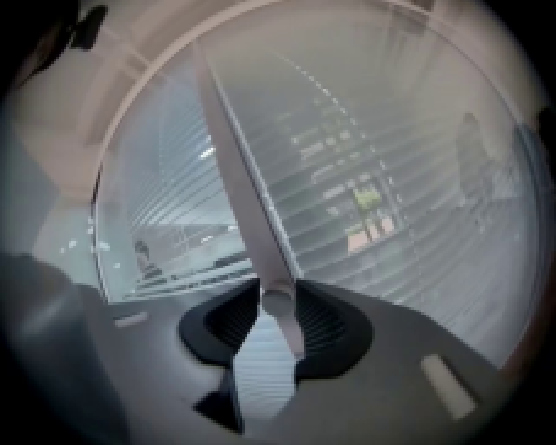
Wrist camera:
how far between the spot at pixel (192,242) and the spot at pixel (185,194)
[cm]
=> 7.9 cm.
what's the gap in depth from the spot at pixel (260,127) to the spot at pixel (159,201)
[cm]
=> 4.8 cm.
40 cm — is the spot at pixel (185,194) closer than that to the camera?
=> Yes.
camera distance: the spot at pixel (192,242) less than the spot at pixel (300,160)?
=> No.
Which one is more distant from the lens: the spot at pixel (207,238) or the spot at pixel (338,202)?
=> The spot at pixel (207,238).
